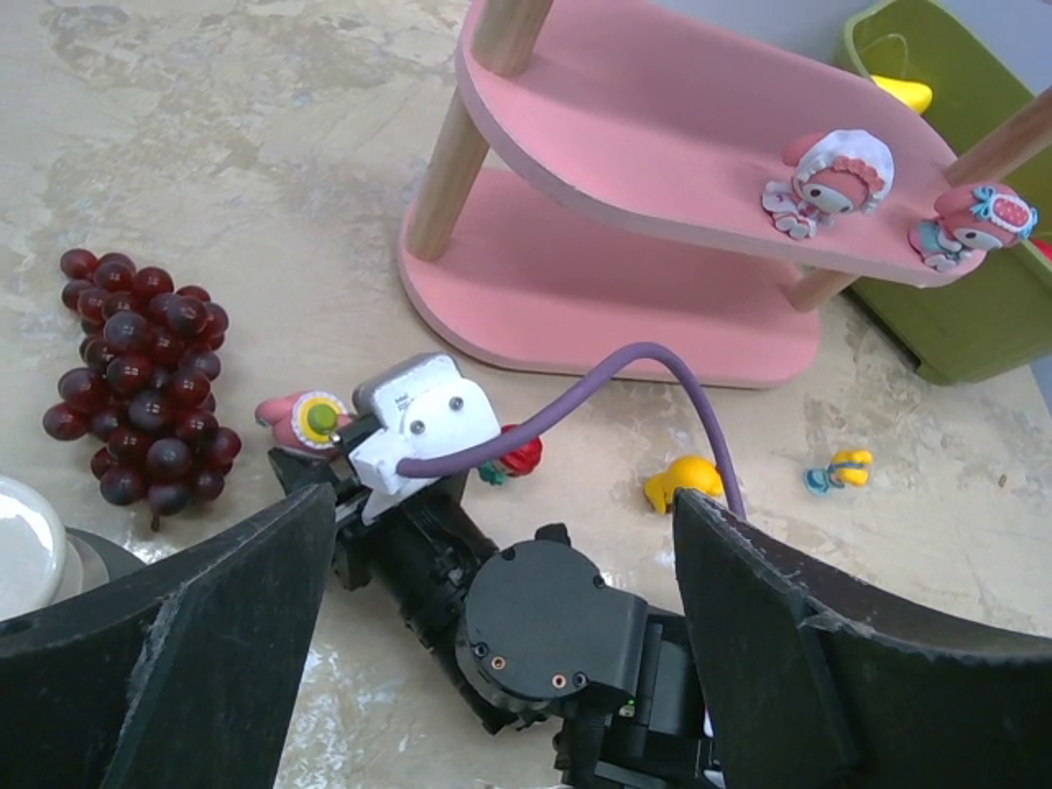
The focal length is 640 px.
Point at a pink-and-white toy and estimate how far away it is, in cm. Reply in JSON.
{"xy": [845, 168], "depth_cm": 31.4}
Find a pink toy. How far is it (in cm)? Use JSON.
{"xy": [983, 217], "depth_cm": 36.0}
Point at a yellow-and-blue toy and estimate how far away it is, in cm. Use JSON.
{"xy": [848, 467], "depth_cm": 51.5}
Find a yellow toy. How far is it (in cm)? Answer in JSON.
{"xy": [687, 472], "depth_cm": 44.4}
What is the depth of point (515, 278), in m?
0.484
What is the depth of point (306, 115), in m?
0.509
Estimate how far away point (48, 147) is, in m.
0.418
